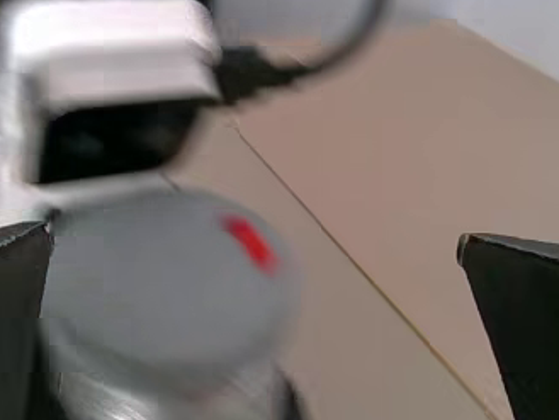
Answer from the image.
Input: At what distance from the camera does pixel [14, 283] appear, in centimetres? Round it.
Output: about 8 centimetres
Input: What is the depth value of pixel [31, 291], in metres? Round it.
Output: about 0.09 metres
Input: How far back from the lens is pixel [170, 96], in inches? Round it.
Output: about 6 inches
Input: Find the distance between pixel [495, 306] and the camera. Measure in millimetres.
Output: about 98 millimetres
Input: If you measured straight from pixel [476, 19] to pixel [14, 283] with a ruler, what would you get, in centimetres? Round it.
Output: about 86 centimetres
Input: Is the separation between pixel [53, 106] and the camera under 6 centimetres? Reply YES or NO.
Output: NO
